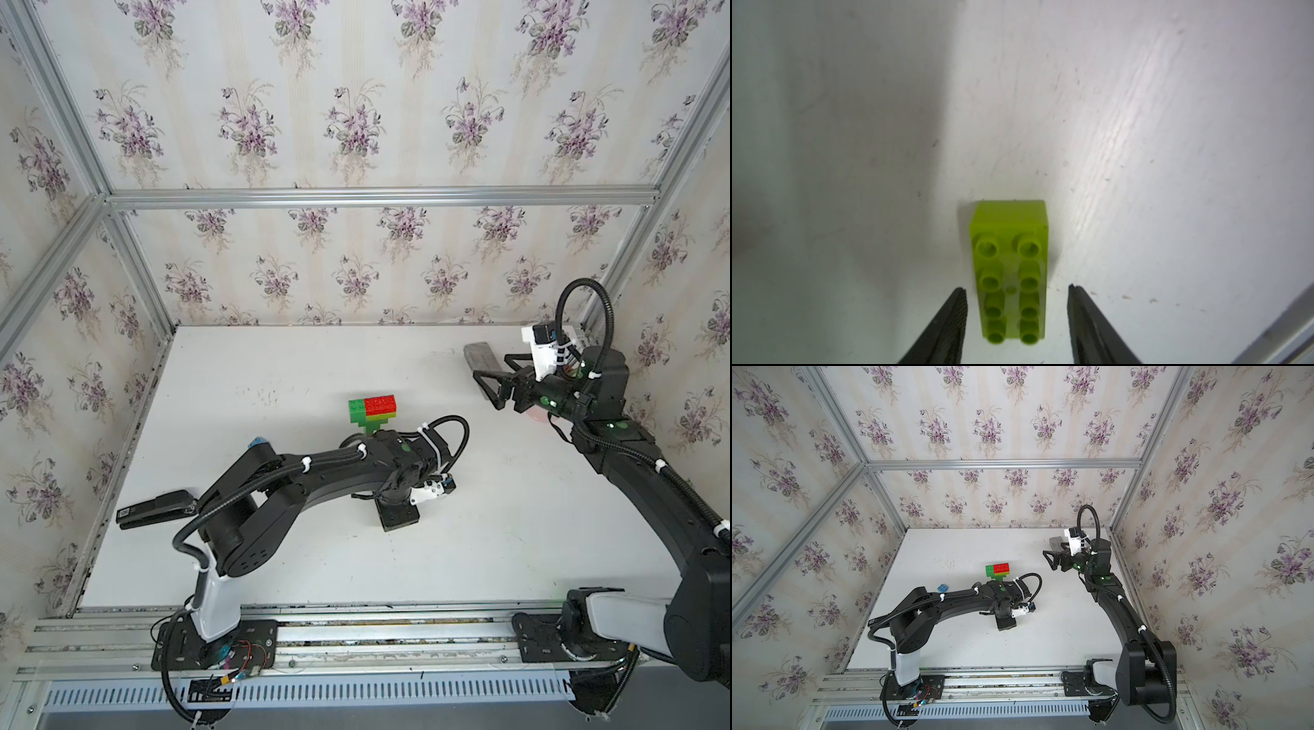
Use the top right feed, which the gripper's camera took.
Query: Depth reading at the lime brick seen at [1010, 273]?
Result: 8.9 cm
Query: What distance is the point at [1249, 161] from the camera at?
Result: 8.9 cm
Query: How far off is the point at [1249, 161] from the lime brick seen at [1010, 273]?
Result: 11.0 cm
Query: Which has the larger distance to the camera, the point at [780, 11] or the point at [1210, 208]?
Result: the point at [1210, 208]
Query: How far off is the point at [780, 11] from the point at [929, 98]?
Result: 5.6 cm
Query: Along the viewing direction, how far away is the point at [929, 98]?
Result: 8.2 cm
